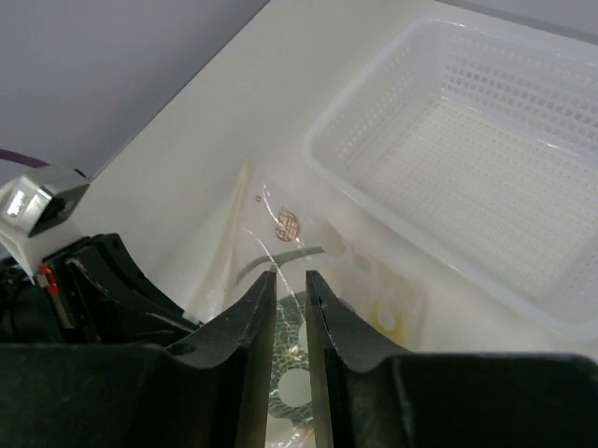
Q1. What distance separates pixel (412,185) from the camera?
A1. Around 48.2 cm.

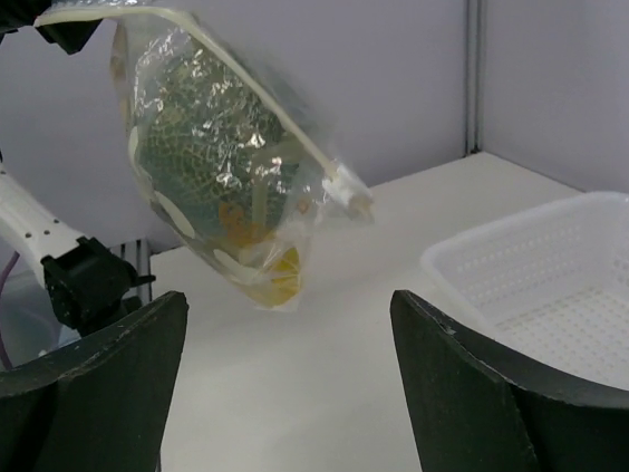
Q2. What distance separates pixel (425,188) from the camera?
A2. Around 83.0 cm.

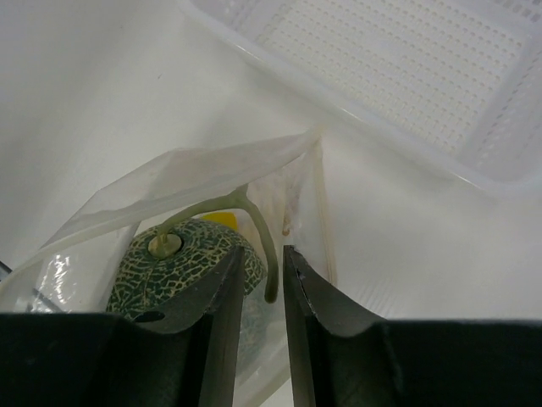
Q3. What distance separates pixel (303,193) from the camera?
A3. Around 35.1 cm.

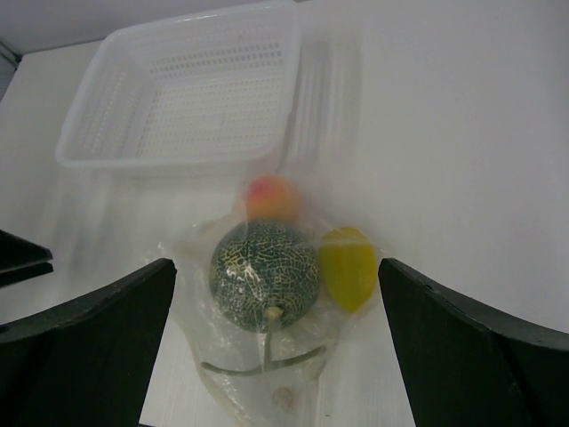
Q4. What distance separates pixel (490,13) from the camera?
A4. Around 50.4 cm.

